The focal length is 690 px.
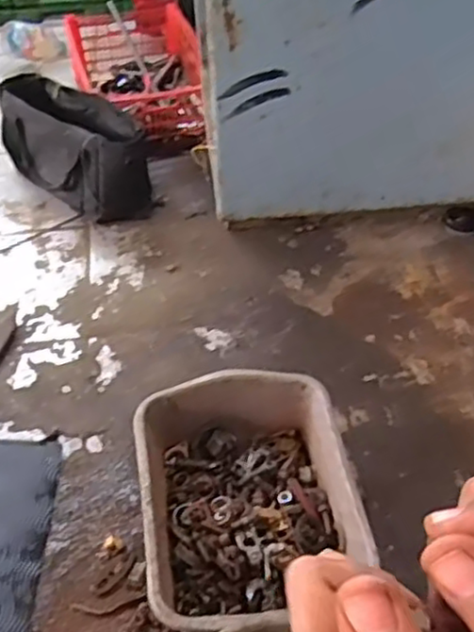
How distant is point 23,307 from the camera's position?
48.32 inches

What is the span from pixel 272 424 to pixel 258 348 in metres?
0.177

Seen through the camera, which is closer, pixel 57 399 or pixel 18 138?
pixel 57 399

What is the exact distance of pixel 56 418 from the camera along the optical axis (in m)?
1.070

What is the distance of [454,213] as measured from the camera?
1360 millimetres

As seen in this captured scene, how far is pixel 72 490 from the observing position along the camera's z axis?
3.214 feet

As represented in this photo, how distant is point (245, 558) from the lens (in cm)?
82.3

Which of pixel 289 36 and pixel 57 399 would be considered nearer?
pixel 289 36

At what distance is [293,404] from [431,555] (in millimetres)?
802

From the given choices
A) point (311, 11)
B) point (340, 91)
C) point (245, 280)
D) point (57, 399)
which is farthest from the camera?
point (245, 280)

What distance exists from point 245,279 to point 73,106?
468 mm

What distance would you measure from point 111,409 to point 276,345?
291mm

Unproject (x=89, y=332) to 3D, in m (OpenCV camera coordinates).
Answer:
(-0.251, 0.029, 1.193)

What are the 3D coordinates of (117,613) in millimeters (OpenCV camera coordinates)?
(-149, 370, 856)

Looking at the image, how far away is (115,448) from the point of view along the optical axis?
3.366ft

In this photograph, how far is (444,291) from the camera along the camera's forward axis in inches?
49.44

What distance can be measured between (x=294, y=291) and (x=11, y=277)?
51.6cm

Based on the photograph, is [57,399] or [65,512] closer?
[65,512]

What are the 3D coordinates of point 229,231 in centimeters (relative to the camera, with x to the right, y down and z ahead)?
(-1.4, -16.3, 134.6)

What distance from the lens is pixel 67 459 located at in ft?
3.345

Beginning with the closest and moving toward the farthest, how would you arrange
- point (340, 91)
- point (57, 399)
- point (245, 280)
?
1. point (340, 91)
2. point (57, 399)
3. point (245, 280)

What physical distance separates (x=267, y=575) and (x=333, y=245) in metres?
0.702

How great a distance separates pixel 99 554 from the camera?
911 mm
